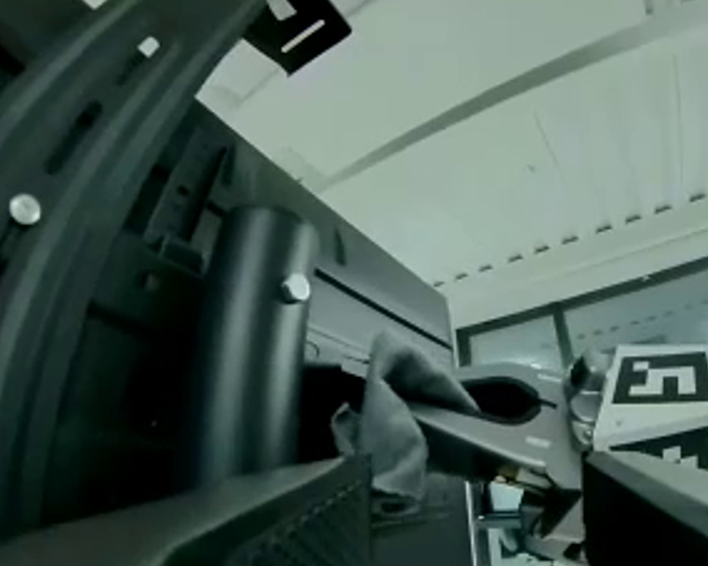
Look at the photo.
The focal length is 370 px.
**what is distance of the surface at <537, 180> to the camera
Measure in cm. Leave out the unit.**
206

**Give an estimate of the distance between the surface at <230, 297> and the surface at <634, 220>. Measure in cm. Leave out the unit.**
301

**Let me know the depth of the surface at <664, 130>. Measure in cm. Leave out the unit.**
152

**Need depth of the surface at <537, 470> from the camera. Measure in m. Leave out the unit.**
0.17

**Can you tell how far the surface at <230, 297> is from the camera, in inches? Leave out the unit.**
7

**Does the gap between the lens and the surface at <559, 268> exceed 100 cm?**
Yes

